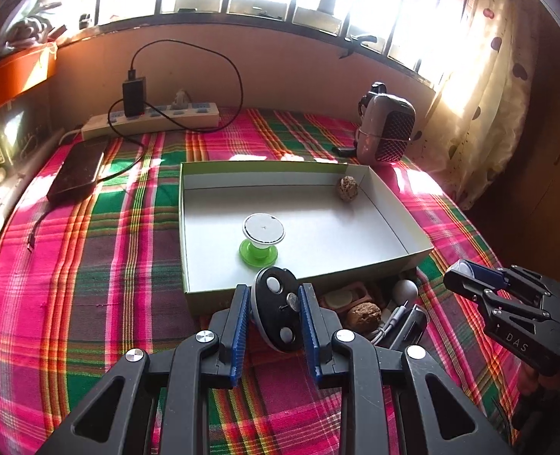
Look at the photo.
What's the z-distance of pixel x=84, y=272 from the camera?
Its depth is about 0.148 m.
Pixel x=176, y=134 closer than pixel x=408, y=152?
yes
Which one is more distant from the lens: pixel x=472, y=174 or pixel x=164, y=131?
Pixel x=472, y=174.
Find the depth of pixel x=186, y=36.
Depth: 0.324 m.
Need depth of pixel x=285, y=155 from the camera.
The camera is 0.339 m from pixel x=285, y=155.
